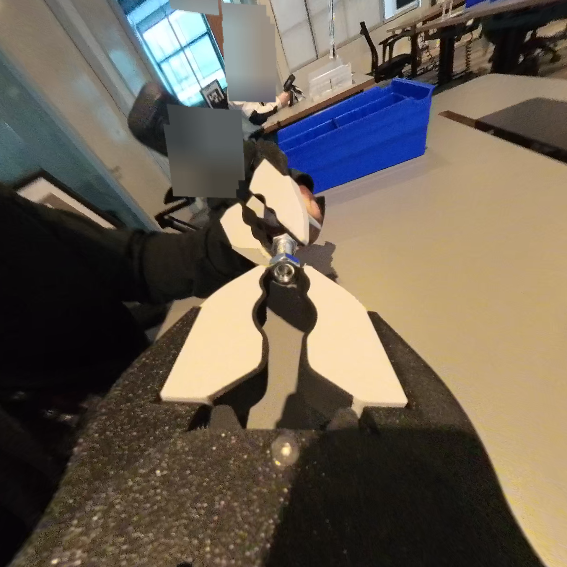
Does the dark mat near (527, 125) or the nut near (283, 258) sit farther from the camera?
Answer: the dark mat
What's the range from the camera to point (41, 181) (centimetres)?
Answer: 72.7 centimetres
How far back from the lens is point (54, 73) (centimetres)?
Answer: 196.2 centimetres
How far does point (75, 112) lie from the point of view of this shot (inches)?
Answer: 80.4 inches
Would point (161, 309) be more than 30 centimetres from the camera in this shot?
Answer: yes
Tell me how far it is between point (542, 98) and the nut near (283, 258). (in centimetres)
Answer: 63.7 centimetres
